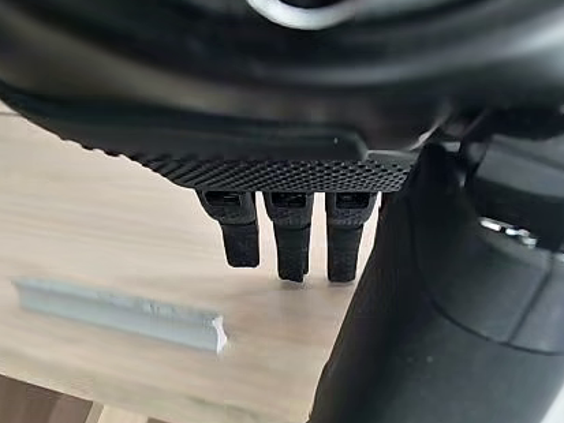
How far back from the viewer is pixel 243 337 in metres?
0.14

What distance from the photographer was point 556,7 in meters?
0.04

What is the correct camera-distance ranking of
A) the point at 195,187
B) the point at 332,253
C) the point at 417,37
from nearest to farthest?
the point at 417,37 < the point at 195,187 < the point at 332,253

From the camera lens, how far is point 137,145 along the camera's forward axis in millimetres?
70

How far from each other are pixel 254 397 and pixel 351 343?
0.06 m

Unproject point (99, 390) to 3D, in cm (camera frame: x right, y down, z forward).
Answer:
(-5.9, 5.8, 13.7)

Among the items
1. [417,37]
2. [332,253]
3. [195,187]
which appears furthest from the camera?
[332,253]

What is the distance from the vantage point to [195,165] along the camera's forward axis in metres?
0.10

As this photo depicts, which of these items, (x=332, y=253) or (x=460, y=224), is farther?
(x=332, y=253)

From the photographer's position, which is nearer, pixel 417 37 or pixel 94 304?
pixel 417 37

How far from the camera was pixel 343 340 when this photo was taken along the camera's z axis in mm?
70

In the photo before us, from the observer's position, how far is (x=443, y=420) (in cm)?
5.6

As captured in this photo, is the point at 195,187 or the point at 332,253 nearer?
the point at 195,187

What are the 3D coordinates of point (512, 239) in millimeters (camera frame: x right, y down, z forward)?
(28, 3, 48)

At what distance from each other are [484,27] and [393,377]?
46 millimetres

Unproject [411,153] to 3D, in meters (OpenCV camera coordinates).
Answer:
(0.022, -0.010, 0.071)

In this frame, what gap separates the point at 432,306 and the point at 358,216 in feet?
0.24

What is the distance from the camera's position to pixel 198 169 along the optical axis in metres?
0.10

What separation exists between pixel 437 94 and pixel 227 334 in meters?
0.11

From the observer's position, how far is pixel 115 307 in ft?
0.49

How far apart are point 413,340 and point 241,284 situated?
11.6cm

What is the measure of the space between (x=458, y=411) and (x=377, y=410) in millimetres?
12

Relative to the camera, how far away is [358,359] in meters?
0.06
